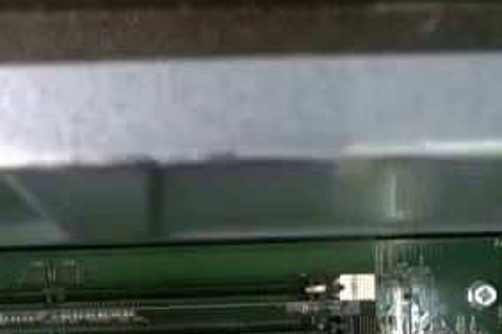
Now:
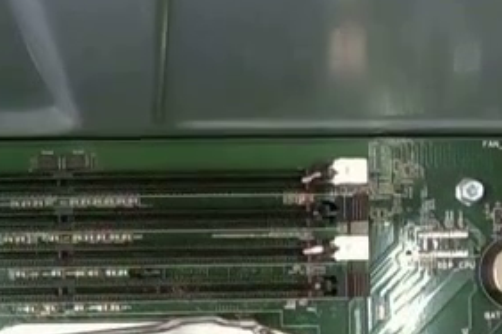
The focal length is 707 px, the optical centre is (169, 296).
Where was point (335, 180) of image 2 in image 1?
[341, 295]
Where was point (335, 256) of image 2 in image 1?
out of view
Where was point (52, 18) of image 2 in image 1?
[34, 188]
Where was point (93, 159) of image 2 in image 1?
[85, 270]
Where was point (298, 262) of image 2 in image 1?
out of view
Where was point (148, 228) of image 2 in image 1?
out of view
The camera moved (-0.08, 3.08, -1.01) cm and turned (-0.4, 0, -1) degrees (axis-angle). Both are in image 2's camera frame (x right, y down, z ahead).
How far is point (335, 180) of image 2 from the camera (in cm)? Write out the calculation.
Match in image 1: (341, 295)
Lens distortion: small
Corrected for the turn = (341, 295) rotated by (0.4, 0, 1) degrees = (341, 293)
Parallax in y = 293 - 180 = 113 px
Pixels from centre = 293 - 296 = -3 px
Depth = (focal length * move down - pixels from centre * move ahead) / parallax = (707 * 3.08 - (-3) * (-1.01)) / 113 = (2177.56 - 3.03) / 113 = 2174.53 / 113 = 19.2 cm
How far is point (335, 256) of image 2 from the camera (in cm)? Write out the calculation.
Match in image 1: out of view, so can't triangulate
Estimated depth: about 19.1 cm
